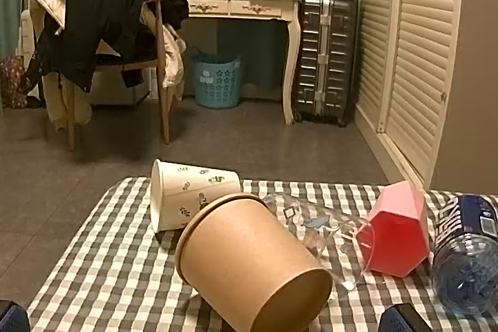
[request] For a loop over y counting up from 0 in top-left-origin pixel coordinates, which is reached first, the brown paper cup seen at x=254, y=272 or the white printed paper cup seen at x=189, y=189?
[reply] the white printed paper cup
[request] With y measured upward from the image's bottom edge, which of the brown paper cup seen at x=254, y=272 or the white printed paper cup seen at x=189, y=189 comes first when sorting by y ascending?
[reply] the brown paper cup
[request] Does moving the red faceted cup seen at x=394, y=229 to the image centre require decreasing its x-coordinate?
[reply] yes
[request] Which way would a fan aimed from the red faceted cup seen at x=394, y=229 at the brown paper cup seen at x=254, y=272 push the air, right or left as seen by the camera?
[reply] left
